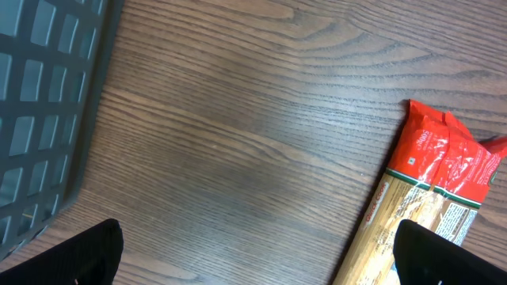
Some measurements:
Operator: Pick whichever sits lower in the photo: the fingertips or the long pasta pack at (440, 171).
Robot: The fingertips.
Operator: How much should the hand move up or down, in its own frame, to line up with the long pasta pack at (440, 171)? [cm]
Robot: 4.5 centimeters down.
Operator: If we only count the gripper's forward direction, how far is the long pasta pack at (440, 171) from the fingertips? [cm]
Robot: 11.4 centimeters.
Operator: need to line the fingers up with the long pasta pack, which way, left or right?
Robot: Right.
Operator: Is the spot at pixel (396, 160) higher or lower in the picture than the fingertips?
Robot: Higher.
